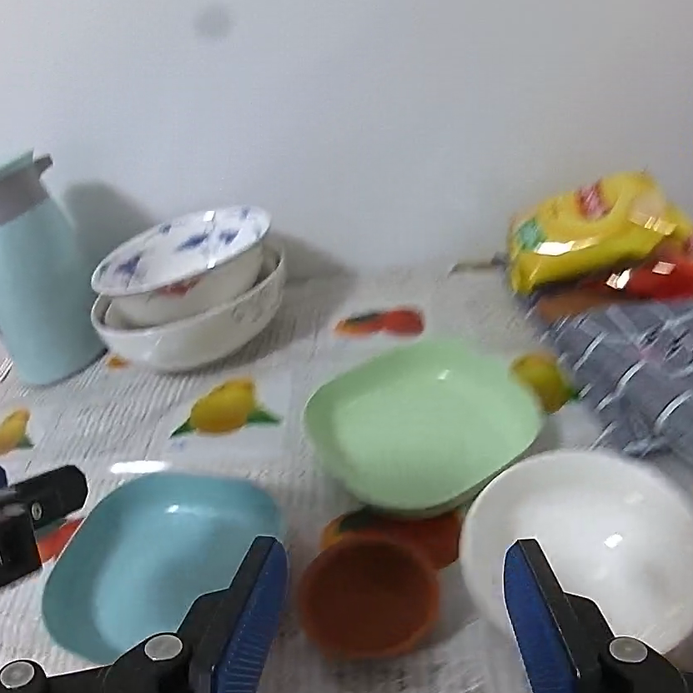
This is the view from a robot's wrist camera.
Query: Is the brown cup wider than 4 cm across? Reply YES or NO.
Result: YES
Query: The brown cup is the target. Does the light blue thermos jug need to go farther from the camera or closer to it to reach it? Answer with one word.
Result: Closer
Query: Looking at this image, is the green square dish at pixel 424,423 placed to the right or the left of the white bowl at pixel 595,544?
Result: Left
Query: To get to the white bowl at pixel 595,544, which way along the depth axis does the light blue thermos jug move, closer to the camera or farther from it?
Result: Closer
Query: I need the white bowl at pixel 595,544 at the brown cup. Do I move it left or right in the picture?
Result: Left
